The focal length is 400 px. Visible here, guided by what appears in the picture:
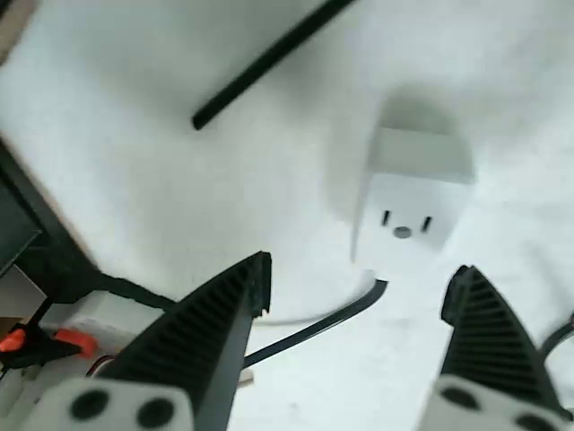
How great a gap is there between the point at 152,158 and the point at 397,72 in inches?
3.76

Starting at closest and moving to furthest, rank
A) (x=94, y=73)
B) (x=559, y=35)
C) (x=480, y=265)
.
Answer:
(x=559, y=35) → (x=94, y=73) → (x=480, y=265)

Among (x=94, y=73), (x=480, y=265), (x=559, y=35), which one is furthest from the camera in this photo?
(x=480, y=265)

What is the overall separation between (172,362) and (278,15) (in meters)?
0.093

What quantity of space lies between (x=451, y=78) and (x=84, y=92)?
12.1cm

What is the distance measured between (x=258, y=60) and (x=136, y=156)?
6.6 cm

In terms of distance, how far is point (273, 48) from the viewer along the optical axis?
120 millimetres

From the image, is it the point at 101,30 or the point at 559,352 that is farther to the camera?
the point at 559,352

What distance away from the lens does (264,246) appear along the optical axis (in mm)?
183

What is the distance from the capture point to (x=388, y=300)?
7.69 inches

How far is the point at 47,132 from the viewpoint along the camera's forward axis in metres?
0.156

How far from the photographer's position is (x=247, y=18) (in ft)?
0.378

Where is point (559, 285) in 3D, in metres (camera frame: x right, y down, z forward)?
(0.112, 0.030, 0.172)

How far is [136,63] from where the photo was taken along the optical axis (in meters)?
0.130

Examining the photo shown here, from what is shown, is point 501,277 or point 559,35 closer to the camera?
point 559,35

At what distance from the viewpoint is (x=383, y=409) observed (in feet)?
0.928

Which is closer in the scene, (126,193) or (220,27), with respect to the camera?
(220,27)

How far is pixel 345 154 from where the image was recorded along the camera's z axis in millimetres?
143

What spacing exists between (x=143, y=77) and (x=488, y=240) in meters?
0.140

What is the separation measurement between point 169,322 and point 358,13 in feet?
0.307

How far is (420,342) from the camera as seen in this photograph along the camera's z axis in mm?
217

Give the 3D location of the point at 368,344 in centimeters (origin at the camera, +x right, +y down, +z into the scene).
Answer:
(4.1, 7.2, 22.7)

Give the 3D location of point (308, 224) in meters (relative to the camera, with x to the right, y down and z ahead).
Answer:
(0.005, 0.004, 0.170)
